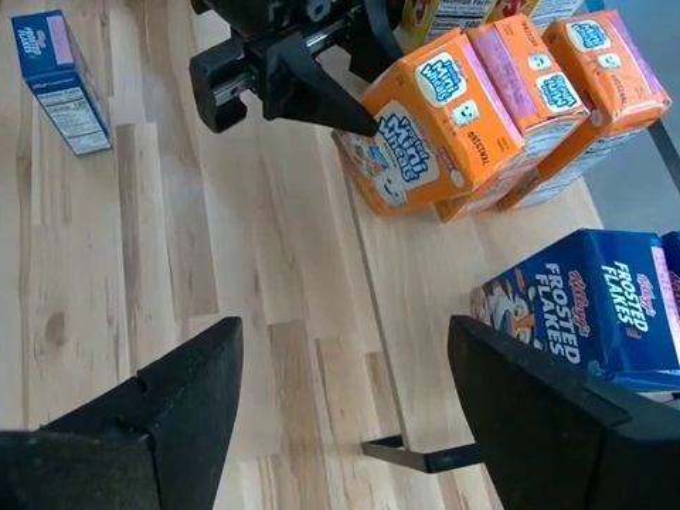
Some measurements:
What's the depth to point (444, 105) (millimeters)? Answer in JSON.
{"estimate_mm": 235}
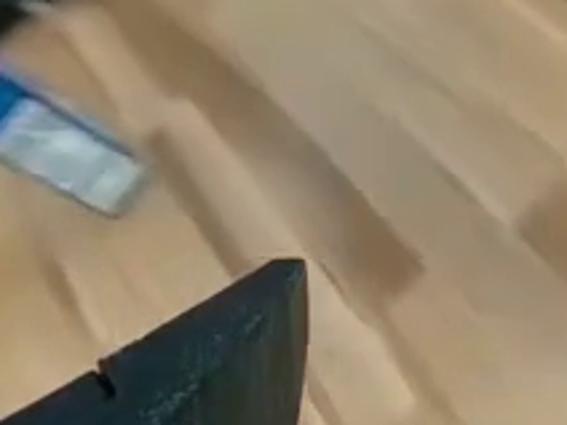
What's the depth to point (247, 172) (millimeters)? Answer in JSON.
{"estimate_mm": 540}
